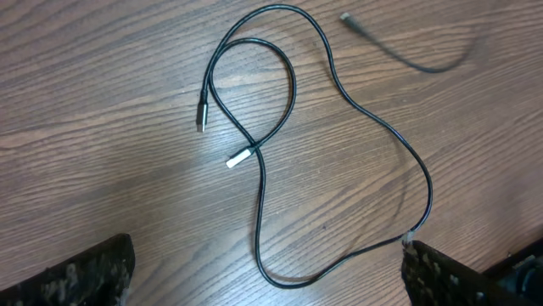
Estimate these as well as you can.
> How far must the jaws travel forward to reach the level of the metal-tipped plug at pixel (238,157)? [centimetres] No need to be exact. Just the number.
19
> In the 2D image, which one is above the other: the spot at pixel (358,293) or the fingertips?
the fingertips
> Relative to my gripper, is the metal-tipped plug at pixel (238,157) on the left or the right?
left
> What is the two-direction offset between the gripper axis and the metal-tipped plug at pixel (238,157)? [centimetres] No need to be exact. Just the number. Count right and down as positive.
(-4, 6)
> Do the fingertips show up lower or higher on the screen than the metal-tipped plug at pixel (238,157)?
lower
